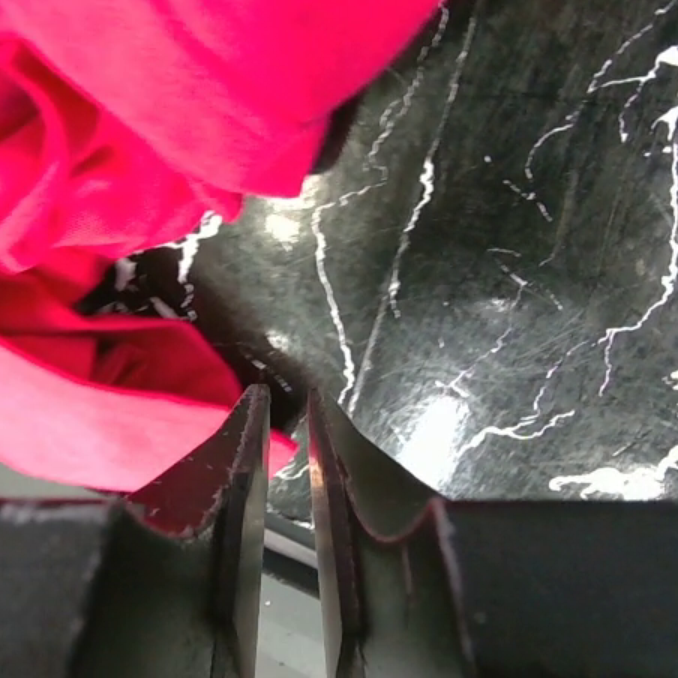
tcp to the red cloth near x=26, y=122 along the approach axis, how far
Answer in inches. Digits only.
1.7
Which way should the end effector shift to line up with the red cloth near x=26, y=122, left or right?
left
